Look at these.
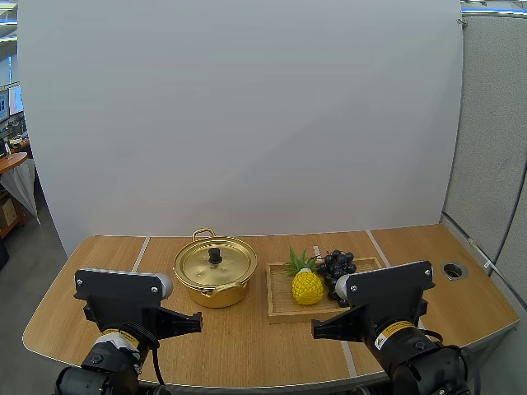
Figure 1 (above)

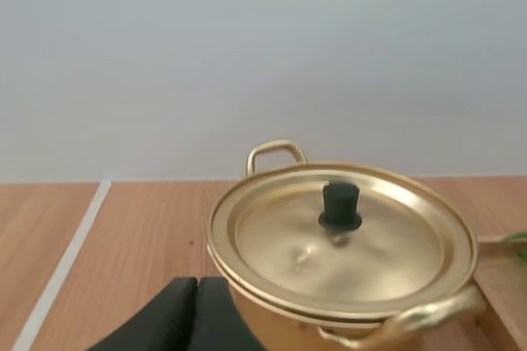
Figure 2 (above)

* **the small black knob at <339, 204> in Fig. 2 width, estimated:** 20mm
